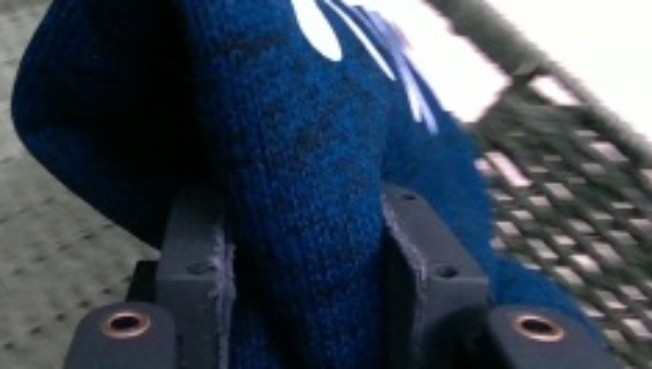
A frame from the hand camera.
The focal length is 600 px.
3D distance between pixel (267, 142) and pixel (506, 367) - 41 millimeters
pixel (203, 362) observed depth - 77 millimeters
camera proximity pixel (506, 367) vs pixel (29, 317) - pixel (506, 367)
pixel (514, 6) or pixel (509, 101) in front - pixel (509, 101)
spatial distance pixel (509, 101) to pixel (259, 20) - 159 millimeters
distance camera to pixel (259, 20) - 86 millimeters
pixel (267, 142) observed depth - 85 millimeters
